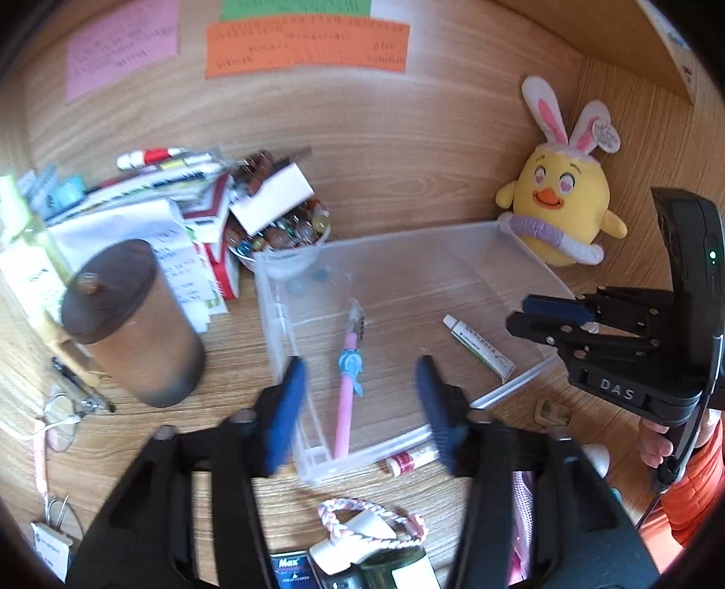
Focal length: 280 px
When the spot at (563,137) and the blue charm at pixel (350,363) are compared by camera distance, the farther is the spot at (563,137).
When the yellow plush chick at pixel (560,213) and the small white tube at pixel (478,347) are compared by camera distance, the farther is the yellow plush chick.
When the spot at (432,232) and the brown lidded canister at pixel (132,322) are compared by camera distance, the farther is the spot at (432,232).
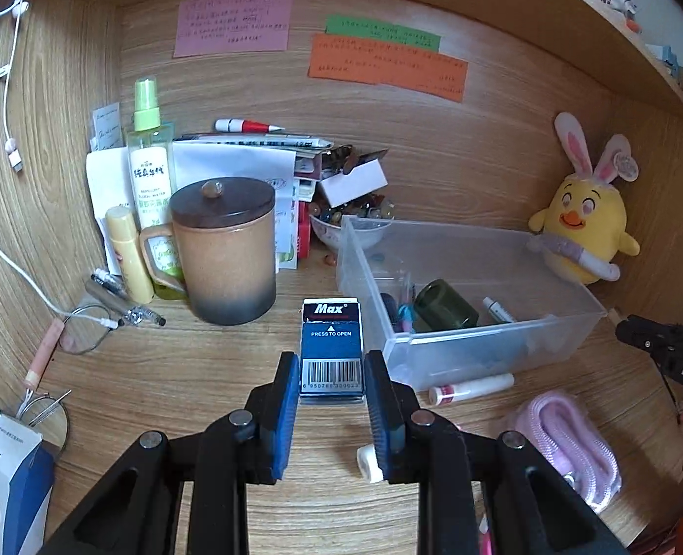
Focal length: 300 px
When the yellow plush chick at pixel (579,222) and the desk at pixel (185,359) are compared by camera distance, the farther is the yellow plush chick.
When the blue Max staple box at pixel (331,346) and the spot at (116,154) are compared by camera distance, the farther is the spot at (116,154).
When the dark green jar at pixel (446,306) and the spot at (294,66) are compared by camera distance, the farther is the spot at (294,66).
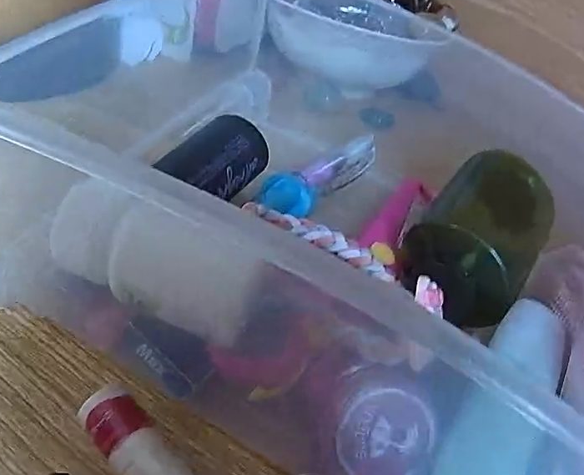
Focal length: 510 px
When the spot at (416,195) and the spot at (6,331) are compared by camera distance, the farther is the spot at (416,195).
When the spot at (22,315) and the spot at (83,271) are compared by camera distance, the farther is the spot at (22,315).
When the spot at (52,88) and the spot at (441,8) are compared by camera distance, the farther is the spot at (441,8).
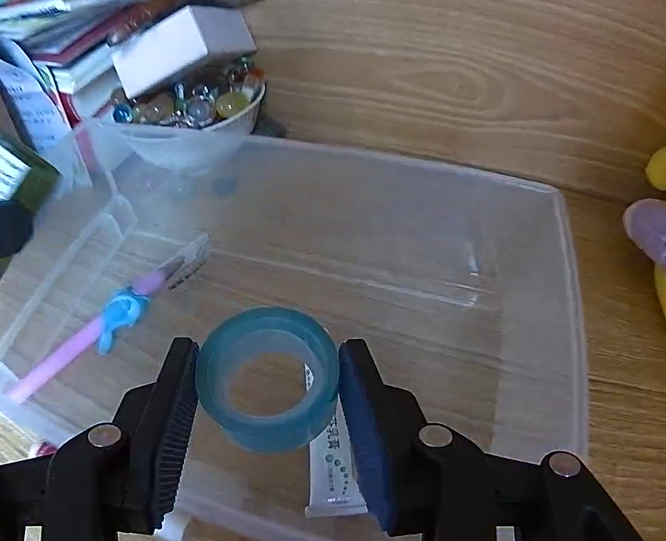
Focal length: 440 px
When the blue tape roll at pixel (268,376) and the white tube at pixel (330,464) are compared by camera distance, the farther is the blue tape roll.
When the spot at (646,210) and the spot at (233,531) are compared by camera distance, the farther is the spot at (646,210).
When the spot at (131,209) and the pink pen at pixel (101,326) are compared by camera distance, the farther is the spot at (131,209).
